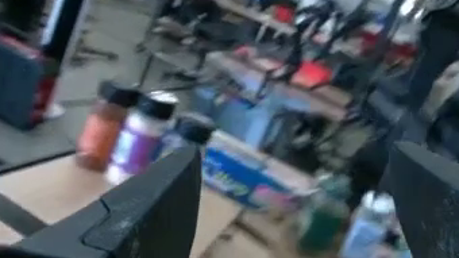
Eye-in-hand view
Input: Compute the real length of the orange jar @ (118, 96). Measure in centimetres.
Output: 10.2 cm
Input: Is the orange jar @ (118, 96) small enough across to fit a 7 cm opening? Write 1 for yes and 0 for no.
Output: 1
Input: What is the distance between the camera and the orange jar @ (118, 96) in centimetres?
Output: 48.1 cm
